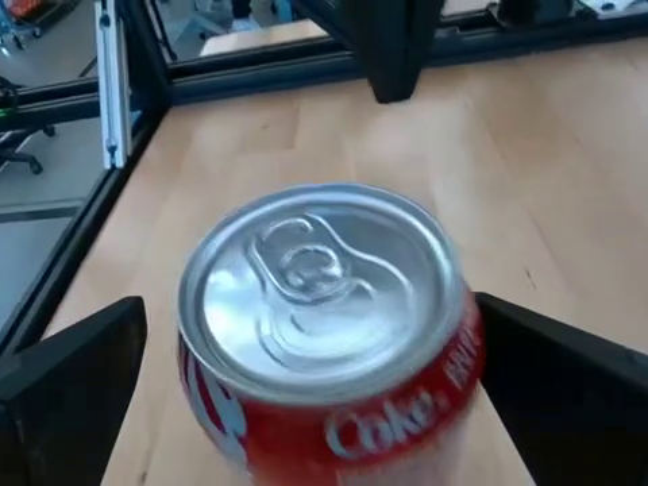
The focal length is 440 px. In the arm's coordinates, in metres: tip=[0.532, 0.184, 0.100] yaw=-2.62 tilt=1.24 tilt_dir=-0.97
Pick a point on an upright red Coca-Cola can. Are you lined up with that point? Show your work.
Upright red Coca-Cola can: at (330, 339)
Going straight down, the gripper lands at: (302, 320)
Gap right in the image ≈ 0.006 m
Gap up in the image ≈ -0.021 m
Image right, in the arm's axes = (cos(yaw), sin(yaw)) = (cos(-2.62), sin(-2.62)) = (-0.867, -0.498)
Image up, in the arm's axes = (-sin(yaw), cos(yaw)) = (0.498, -0.867)
Move = gap right * image right + gap up * image up = 0.006 * (-0.867, -0.498) + (-0.021) * (0.498, -0.867) = (-0.016, 0.015) m
Target = tip + move = (0.532, 0.184) + (-0.016, 0.015) = (0.516, 0.199) m
Length of the move = sqrt((-0.016)^2 + 0.015^2) = 0.022 m
Lined up (within 0.02 m)? 0.022 >= 0.02, so no
